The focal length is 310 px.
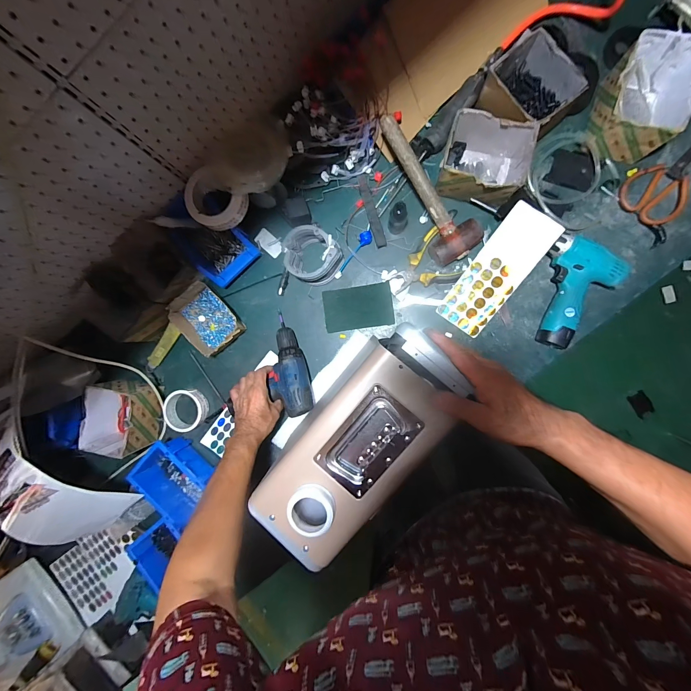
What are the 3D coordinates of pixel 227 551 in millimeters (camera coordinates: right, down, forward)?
(-151, 264, 392)

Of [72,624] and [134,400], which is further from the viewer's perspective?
[72,624]

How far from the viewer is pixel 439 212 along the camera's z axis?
57.7 cm

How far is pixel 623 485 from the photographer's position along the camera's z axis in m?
0.290

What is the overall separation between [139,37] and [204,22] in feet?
0.297

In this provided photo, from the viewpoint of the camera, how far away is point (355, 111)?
555mm

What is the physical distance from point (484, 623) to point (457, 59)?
0.824 m

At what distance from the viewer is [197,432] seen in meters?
0.724

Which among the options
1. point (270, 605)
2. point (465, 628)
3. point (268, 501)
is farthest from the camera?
point (270, 605)

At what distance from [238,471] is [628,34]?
1020 millimetres

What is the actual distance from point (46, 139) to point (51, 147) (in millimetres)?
13

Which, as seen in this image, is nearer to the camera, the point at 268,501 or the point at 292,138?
the point at 268,501

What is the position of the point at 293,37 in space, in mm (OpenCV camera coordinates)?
(-90, -530, 527)

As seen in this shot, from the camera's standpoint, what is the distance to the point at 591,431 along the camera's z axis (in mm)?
313

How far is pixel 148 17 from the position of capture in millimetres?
380

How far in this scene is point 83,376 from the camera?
0.673 metres

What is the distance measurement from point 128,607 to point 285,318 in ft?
2.433

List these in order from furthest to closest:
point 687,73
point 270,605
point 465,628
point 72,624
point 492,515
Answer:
point 270,605 > point 72,624 > point 687,73 > point 492,515 > point 465,628

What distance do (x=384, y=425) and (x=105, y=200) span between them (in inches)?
23.84

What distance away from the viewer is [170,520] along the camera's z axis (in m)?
0.635

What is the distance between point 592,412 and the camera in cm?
130.5

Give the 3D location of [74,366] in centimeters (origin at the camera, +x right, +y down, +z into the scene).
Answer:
(-58.3, 4.6, 65.9)

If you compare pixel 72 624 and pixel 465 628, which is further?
pixel 72 624
